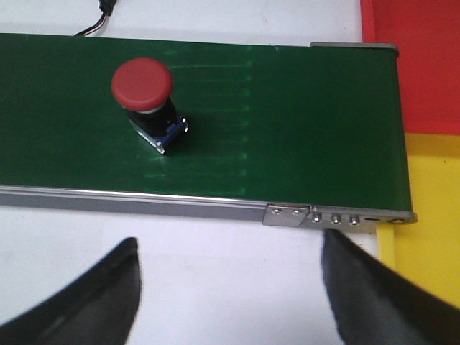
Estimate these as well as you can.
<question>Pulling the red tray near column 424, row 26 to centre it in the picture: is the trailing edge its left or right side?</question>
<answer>right</answer>
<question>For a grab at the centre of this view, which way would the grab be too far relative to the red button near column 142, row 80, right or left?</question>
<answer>right</answer>
